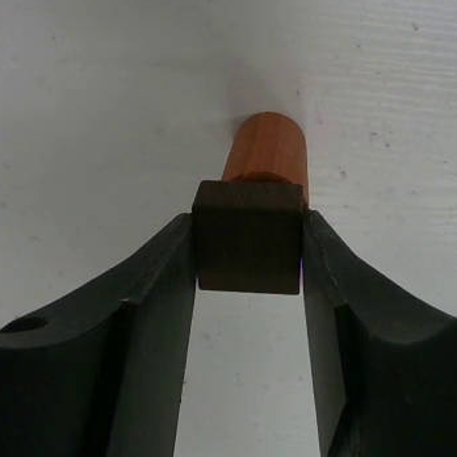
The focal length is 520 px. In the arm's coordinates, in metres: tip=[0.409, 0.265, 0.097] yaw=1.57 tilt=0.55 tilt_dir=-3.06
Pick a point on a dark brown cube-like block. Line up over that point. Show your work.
Dark brown cube-like block: at (250, 237)
Where the gripper would land: (249, 223)
Offset right in the picture: about 0.001 m
Offset up in the picture: about 0.001 m
Picture right, in the arm's axes = (cos(yaw), sin(yaw)) = (cos(1.57), sin(1.57)) = (0.001, 1.000)
Picture up, in the arm's axes = (-sin(yaw), cos(yaw)) = (-1.000, 0.001)
Move = offset right * picture right + offset up * picture up = 0.001 * (0.001, 1.000) + 0.001 * (-1.000, 0.001) = (-0.001, 0.001) m
Goal = tip + move = (0.409, 0.265) + (-0.001, 0.001) = (0.408, 0.266) m
Distance to move = sqrt((-0.001)^2 + 0.001^2) = 0.001 m
Lined up before moving (within 0.02 m)? 0.001 < 0.02, so yes
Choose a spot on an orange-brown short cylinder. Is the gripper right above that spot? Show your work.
Orange-brown short cylinder: at (265, 147)
Where the gripper would land: (249, 223)
Offset right in the picture: about 0.003 m
Offset up in the picture: about 0.014 m
Picture right, in the arm's axes = (cos(yaw), sin(yaw)) = (cos(1.57), sin(1.57)) = (0.001, 1.000)
Picture up, in the arm's axes = (-sin(yaw), cos(yaw)) = (-1.000, 0.001)
Move = offset right * picture right + offset up * picture up = 0.003 * (0.001, 1.000) + 0.014 * (-1.000, 0.001) = (-0.014, 0.003) m
Goal = tip + move = (0.409, 0.265) + (-0.014, 0.003) = (0.395, 0.268) m
Distance to move = sqrt((-0.014)^2 + 0.003^2) = 0.014 m
Lined up (within 0.02 m)? 0.014 < 0.02, so yes
